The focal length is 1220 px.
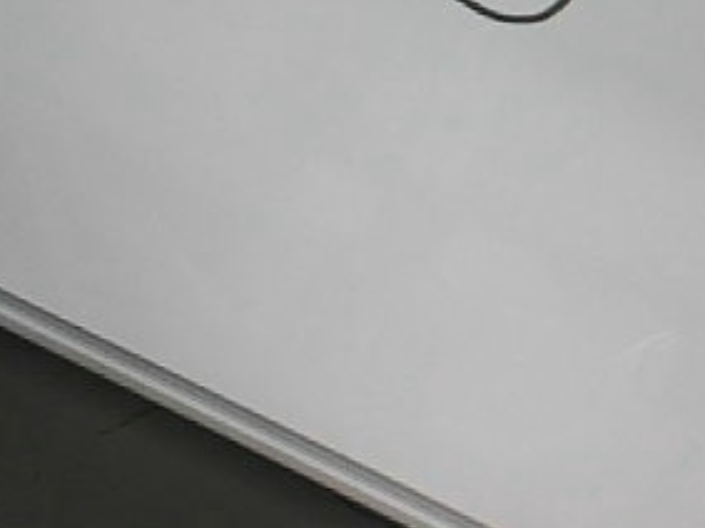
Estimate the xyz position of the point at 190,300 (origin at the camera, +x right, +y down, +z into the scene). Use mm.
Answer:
(-63, 15, 497)

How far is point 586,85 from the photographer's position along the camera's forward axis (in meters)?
0.387

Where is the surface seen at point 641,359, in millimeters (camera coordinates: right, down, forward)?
(99, 33, 414)

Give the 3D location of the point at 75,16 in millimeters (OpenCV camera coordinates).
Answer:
(-97, -88, 469)

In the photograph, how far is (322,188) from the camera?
1.470ft

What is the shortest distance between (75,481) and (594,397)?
0.899 meters

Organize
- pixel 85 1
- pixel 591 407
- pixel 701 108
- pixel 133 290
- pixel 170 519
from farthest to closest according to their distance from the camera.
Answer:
pixel 170 519, pixel 133 290, pixel 85 1, pixel 591 407, pixel 701 108

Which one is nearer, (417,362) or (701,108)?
(701,108)

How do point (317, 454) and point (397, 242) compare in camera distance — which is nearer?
point (397, 242)

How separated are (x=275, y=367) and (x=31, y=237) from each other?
0.376 feet

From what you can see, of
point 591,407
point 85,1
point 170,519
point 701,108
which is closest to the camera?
point 701,108

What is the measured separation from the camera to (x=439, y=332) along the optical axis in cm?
44.8

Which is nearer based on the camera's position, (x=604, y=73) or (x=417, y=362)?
(x=604, y=73)

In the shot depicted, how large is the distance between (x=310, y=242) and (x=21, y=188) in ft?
0.419

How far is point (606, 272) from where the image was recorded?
1.338 feet

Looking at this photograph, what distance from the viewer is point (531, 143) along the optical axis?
0.403 m

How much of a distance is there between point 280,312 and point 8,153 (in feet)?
0.410

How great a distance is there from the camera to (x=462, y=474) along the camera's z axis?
46.8cm

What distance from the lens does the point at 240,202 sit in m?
0.467

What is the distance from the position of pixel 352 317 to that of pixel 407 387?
0.034m

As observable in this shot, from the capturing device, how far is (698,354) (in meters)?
0.403

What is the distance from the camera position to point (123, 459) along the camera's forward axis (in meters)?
1.244

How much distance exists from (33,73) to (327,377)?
0.514ft
